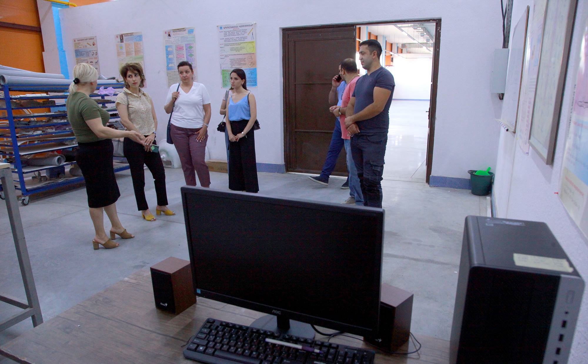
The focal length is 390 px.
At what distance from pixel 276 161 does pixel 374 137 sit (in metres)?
2.72

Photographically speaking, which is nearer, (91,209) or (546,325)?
(546,325)

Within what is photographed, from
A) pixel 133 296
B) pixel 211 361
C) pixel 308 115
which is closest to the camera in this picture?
pixel 211 361

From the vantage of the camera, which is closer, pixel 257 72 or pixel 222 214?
pixel 222 214

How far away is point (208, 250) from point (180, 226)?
253cm

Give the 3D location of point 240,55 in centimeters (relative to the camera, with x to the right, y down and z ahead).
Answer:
(-73, -174, 539)

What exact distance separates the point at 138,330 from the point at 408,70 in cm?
2268

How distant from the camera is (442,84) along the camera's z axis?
4.39 meters

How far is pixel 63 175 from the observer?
16.5 ft

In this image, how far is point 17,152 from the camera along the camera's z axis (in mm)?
4160

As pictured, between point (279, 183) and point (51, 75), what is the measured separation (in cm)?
305

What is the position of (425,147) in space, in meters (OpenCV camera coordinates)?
(2.55, -0.67, 7.57)

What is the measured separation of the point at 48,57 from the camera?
22.4 ft

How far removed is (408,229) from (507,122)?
113 centimetres

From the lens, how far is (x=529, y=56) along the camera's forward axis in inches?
84.6

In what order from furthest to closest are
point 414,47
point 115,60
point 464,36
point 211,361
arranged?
point 414,47 > point 115,60 > point 464,36 > point 211,361

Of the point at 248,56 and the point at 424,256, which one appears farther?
the point at 248,56

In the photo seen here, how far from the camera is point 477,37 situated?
4168mm

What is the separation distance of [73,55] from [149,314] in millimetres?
6957

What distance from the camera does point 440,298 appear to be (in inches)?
88.2

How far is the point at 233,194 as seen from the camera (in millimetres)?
1001

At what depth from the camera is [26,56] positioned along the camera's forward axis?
669 centimetres

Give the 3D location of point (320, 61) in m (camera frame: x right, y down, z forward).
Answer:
(0.34, -1.55, 5.03)
